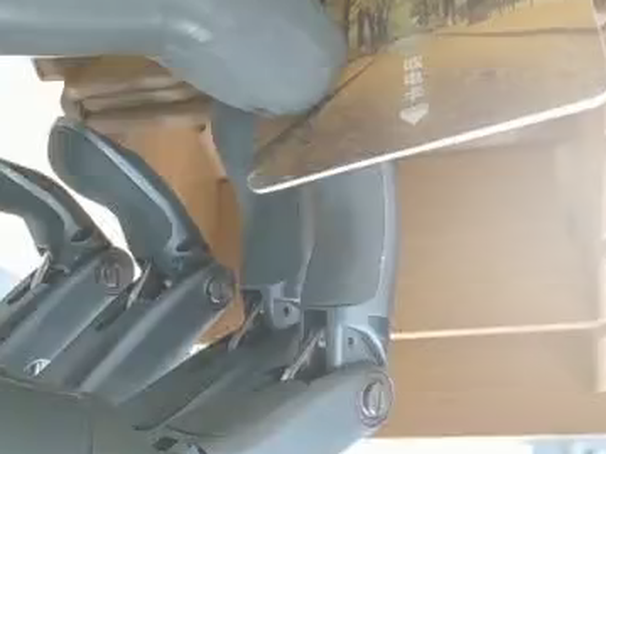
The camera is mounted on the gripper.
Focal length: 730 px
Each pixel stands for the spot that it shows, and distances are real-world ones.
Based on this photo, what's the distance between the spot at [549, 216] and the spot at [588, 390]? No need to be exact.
4 centimeters
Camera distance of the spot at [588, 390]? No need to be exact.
17 centimeters
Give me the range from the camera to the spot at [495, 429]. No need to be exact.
18 centimeters
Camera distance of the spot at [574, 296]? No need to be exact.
16 centimeters
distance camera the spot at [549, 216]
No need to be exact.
17 centimeters
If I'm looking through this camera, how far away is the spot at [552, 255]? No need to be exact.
17 centimeters
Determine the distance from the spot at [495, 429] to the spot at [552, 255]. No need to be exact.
5 centimeters
